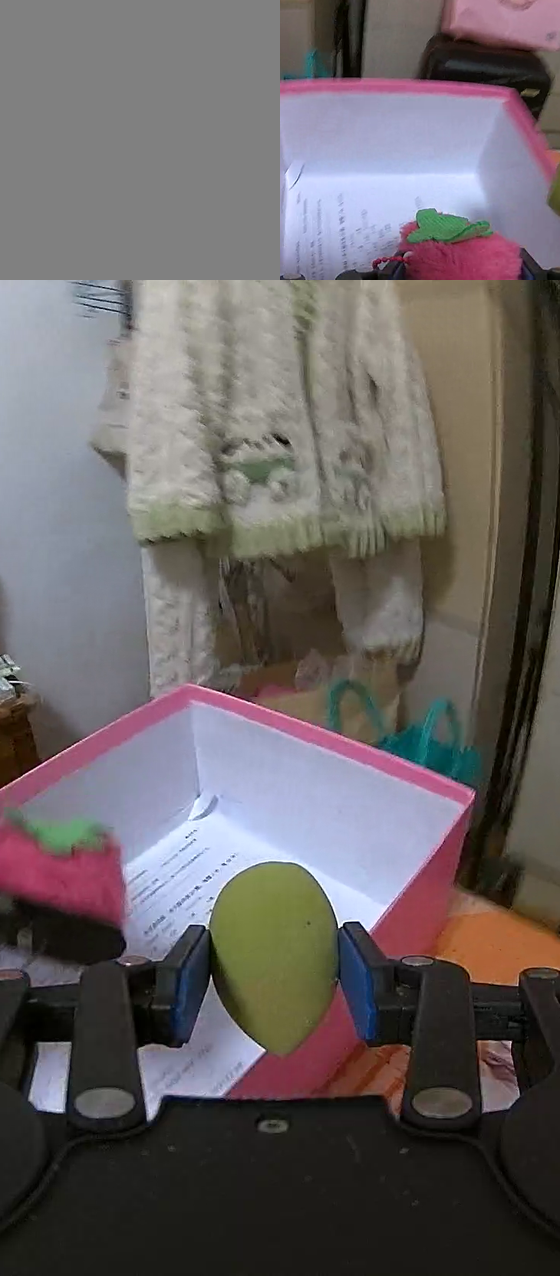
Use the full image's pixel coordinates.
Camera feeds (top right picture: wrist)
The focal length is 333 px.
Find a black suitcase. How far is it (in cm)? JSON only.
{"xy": [487, 70], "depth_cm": 82.9}
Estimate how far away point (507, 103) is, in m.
0.284
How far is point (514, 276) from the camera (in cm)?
12.5
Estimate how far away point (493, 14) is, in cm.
78.4
